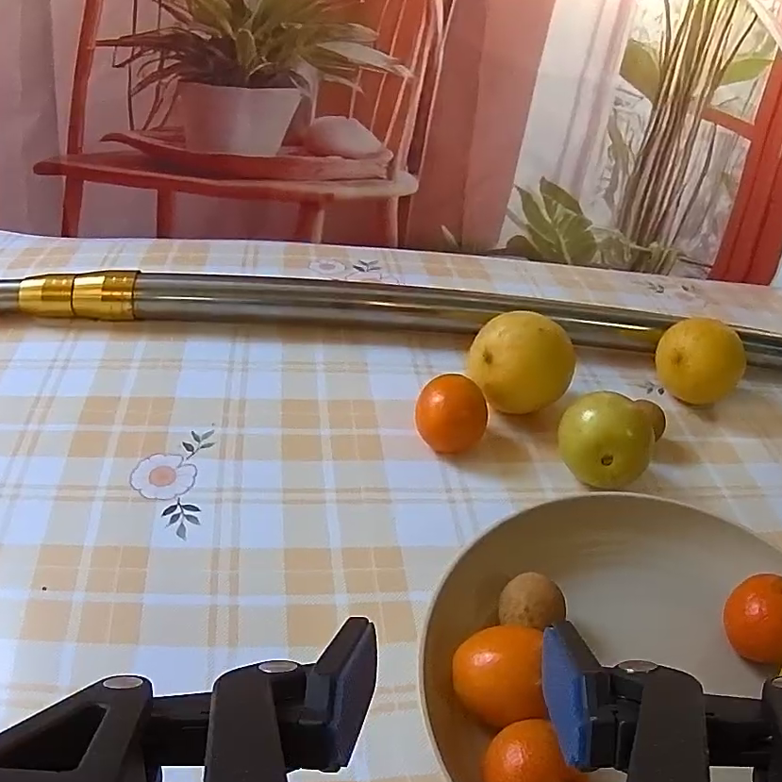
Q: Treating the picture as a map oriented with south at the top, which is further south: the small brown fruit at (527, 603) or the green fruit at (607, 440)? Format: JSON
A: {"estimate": "the green fruit"}
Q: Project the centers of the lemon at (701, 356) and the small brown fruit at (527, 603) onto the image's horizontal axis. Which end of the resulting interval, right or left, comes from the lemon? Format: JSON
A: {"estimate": "right"}
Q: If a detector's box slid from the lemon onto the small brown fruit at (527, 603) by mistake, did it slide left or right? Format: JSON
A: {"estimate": "left"}
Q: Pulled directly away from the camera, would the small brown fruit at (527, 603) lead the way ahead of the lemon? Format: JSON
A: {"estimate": "no"}
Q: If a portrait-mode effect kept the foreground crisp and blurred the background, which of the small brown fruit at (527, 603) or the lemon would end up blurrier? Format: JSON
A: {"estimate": "the lemon"}
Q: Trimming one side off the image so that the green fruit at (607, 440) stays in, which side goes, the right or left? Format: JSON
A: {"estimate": "left"}
